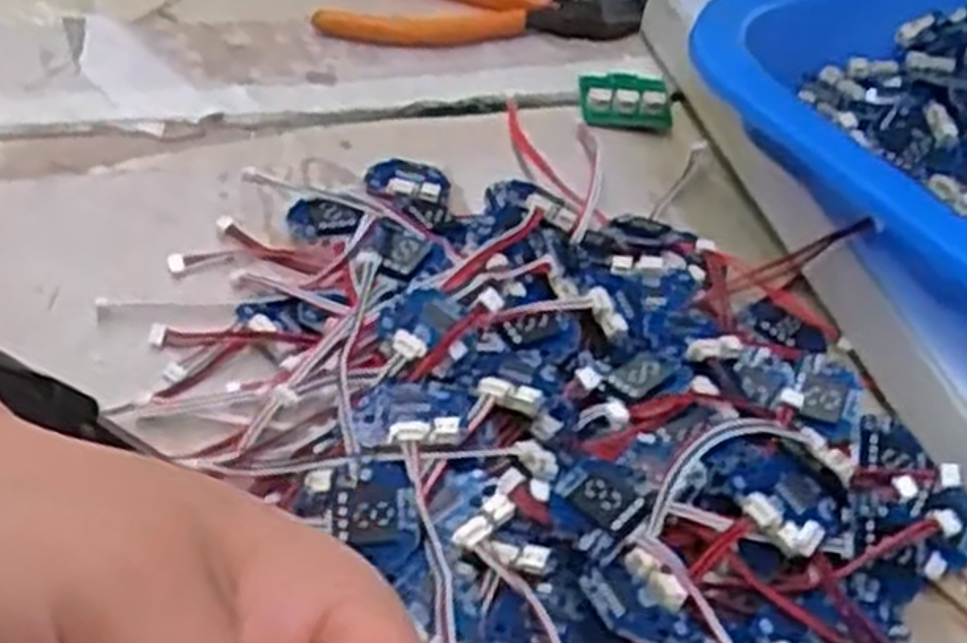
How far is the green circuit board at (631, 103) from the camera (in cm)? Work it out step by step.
Edge pixels: (578, 96), (672, 106)
True span ≈ 3.6 cm
Span in pixels = √((672 − 578)² + (106 − 96)²) = 95 px
Focal length ≈ 1180 px
Distance = focal length × true span / span in pixels = 1180 × 3.6 / 95 = 44.7 cm
